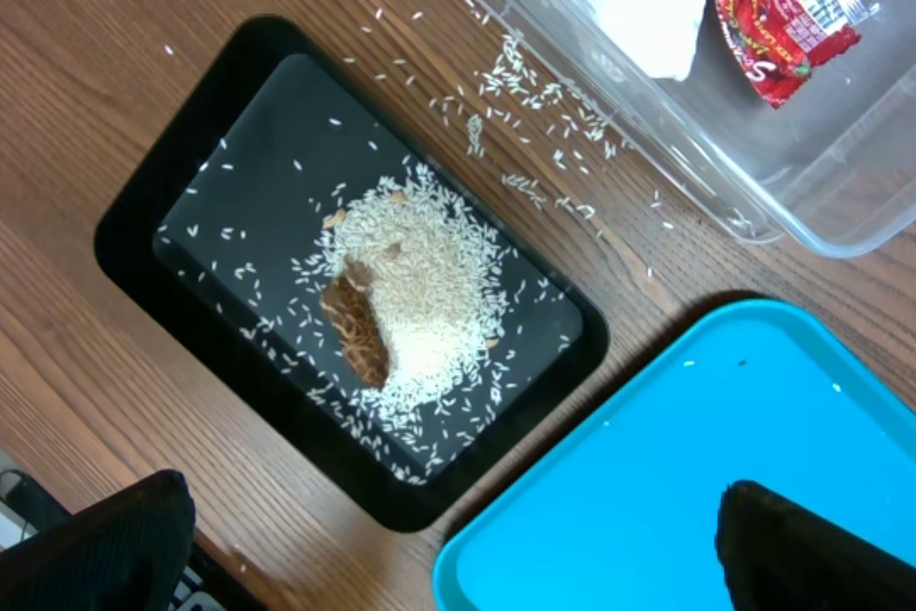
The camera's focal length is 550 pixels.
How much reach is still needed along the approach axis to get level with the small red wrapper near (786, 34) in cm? 24.1 centimetres
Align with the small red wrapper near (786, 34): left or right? right
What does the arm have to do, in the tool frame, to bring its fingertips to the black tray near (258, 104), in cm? 12.1 centimetres left, 3.6 centimetres up, 28.3 centimetres forward
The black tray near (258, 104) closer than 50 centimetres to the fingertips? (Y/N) Y
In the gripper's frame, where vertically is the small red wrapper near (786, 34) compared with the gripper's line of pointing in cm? 7.5 centimetres up
